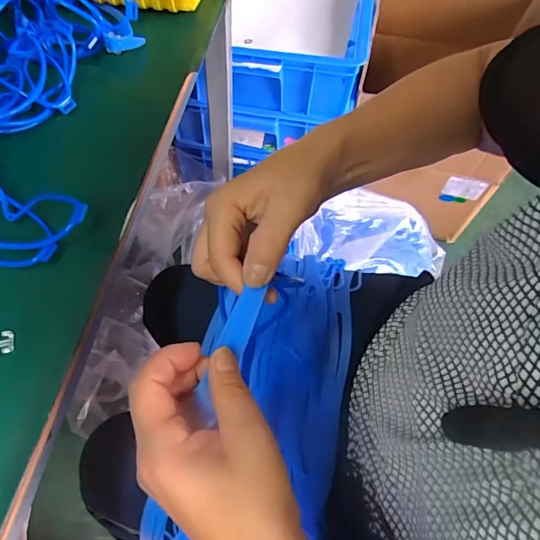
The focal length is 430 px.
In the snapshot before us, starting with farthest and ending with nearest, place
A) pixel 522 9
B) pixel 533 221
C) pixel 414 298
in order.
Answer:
pixel 522 9 → pixel 414 298 → pixel 533 221

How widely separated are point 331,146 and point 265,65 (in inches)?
23.08

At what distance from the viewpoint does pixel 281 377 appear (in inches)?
17.50

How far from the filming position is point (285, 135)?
0.924 meters

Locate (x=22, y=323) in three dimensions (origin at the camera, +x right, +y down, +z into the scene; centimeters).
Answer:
(-19.9, 4.3, 32.0)

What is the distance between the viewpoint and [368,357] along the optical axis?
0.420 meters

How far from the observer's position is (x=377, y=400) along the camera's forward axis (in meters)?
0.370

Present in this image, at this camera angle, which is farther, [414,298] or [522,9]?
[522,9]

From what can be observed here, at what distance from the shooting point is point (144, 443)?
19.8 cm

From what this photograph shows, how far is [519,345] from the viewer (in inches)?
10.32

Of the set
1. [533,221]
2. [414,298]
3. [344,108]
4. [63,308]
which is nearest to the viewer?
[533,221]

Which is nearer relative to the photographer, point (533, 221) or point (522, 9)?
point (533, 221)

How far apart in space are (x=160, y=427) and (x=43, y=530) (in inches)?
34.86

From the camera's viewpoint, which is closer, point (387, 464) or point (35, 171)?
point (387, 464)

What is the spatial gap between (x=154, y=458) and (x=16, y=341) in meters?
0.190

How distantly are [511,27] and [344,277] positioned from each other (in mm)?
1046

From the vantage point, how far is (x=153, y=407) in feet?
0.676

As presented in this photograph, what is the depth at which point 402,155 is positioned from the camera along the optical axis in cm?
33.4

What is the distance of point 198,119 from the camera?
944 mm

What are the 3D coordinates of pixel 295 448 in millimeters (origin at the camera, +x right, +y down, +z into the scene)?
(20, 167, 414)

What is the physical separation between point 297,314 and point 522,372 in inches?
9.15

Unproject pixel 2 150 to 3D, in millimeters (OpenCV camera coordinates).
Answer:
(-266, -118, 388)

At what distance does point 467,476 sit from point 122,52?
0.502 m
